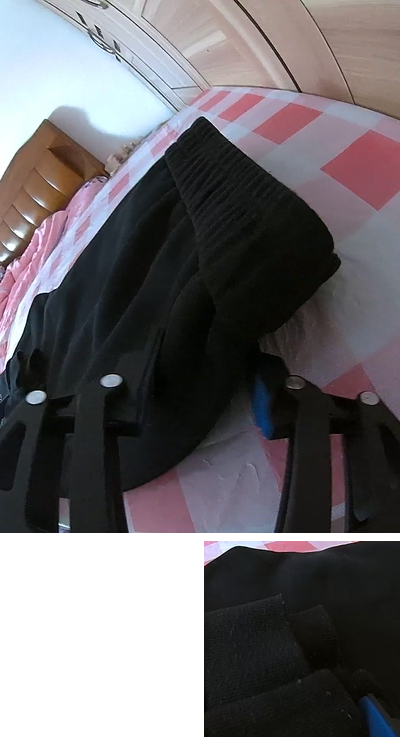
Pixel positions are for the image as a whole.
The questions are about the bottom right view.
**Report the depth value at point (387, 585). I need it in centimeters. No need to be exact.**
Somewhere near 19cm.

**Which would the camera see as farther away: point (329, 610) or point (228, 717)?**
I think point (329, 610).

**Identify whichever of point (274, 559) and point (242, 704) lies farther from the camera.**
Point (274, 559) is the more distant one.

